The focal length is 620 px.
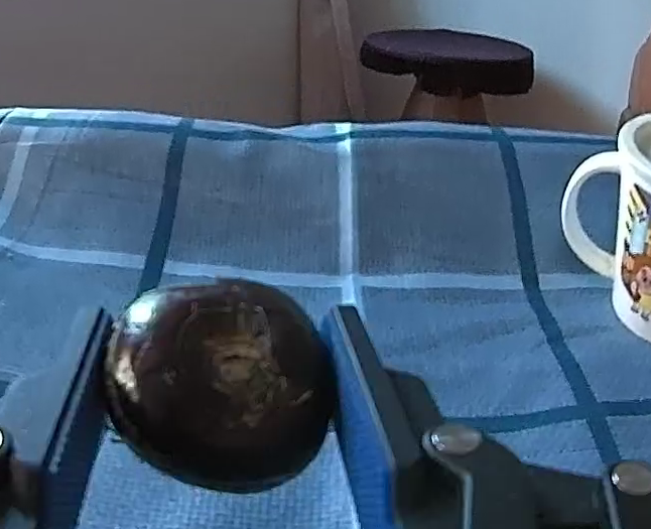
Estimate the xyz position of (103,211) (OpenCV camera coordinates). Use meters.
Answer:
(-0.130, -0.030, 0.345)

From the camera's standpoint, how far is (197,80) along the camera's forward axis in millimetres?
1926

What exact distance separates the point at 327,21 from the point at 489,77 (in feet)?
2.47

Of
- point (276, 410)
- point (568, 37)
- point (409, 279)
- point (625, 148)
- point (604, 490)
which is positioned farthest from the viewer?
point (568, 37)

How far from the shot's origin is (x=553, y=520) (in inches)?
2.96

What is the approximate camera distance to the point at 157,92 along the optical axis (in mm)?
1778

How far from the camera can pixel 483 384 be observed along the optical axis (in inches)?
10.59

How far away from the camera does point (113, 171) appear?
358 millimetres

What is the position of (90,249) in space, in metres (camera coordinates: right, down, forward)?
(-0.131, -0.007, 0.329)

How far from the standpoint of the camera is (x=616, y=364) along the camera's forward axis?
0.28 meters

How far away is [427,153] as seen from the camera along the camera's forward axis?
14.51 inches

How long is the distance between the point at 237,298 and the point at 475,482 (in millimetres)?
56

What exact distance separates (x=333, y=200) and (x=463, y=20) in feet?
7.46

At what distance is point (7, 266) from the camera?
307 millimetres

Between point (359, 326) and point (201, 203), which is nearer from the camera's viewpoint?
point (359, 326)

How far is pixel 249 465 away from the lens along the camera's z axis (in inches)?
3.89

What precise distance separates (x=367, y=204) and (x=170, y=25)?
162.4cm

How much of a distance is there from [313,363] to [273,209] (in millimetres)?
252

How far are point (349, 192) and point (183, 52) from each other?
5.455 feet

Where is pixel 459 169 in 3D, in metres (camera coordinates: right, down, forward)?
(0.082, -0.055, 0.365)

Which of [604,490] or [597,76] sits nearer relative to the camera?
[604,490]

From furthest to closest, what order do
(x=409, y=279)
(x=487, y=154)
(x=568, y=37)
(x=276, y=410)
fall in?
(x=568, y=37)
(x=487, y=154)
(x=409, y=279)
(x=276, y=410)

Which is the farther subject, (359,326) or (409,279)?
(409,279)
